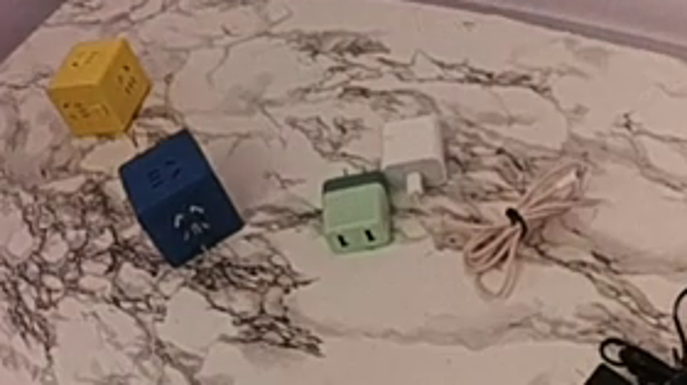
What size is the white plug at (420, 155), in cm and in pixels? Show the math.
True span ≈ 4.2 cm
Endpoints: (380, 161), (443, 153)
Span in pixels = √((443 - 380)² + (161 - 153)²) = 64 px
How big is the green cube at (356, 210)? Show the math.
True span ≈ 4.9 cm
Endpoints: (354, 176), (359, 252)
Span in pixels = √((359 - 354)² + (252 - 176)²) = 76 px
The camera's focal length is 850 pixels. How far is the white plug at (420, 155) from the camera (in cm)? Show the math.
Depth = focal length × true span / span in pixels = 850 × 4.2 / 64 = 55.8 cm
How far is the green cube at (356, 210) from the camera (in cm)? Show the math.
Depth = focal length × true span / span in pixels = 850 × 4.9 / 76 = 54.8 cm
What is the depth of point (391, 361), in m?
0.495
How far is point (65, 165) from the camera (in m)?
0.680
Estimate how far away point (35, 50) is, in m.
0.814
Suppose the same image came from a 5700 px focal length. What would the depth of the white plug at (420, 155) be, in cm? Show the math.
Depth = focal length × true span / span in pixels = 5700 × 4.2 / 64 = 374.1 cm
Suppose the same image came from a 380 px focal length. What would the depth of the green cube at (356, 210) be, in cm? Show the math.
Depth = focal length × true span / span in pixels = 380 × 4.9 / 76 = 24.5 cm
